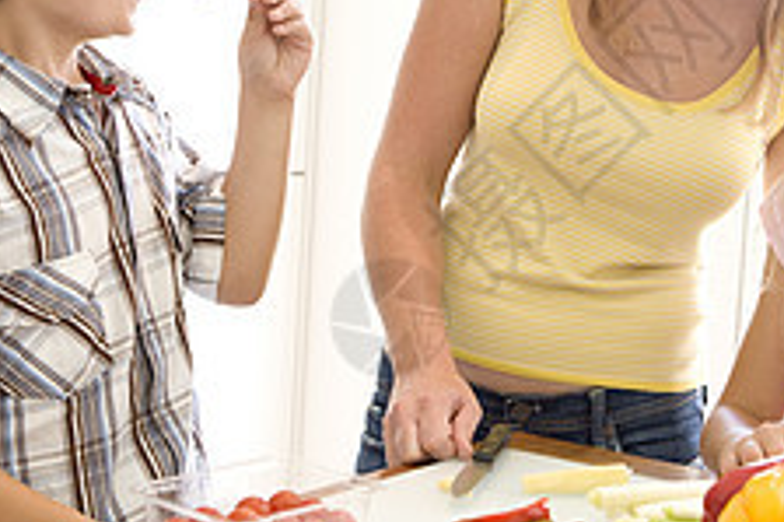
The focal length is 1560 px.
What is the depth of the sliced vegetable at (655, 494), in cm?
124.1
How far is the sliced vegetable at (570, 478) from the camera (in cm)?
127.7
